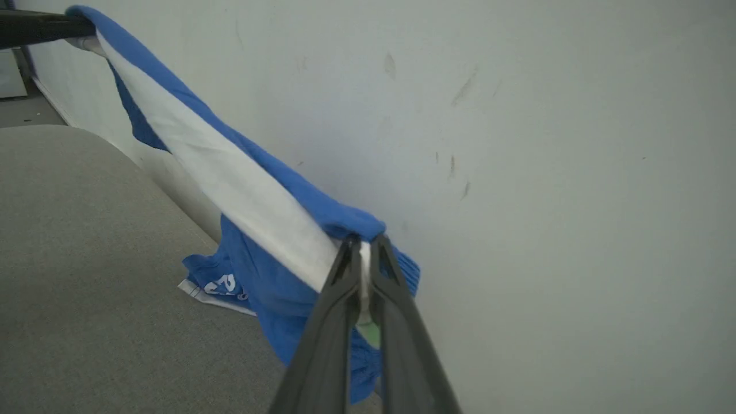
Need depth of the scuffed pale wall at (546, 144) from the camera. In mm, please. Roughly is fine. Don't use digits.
one hundred fifty-seven millimetres
